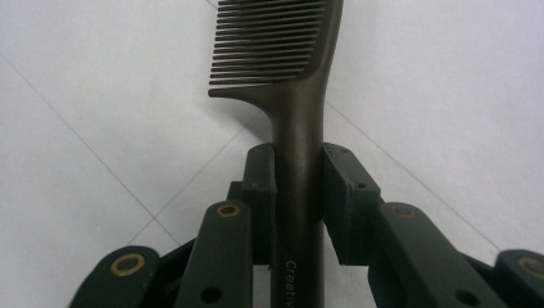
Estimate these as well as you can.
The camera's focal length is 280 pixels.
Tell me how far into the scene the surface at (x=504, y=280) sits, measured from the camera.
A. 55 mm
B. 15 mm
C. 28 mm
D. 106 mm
A

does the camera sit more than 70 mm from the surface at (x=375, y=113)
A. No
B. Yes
B

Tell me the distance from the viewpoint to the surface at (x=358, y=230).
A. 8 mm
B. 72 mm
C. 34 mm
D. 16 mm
B

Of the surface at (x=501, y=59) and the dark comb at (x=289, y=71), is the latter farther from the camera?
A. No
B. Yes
A

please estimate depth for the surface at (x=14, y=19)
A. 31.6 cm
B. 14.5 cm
B

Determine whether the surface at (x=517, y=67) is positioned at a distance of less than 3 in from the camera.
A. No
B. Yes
A

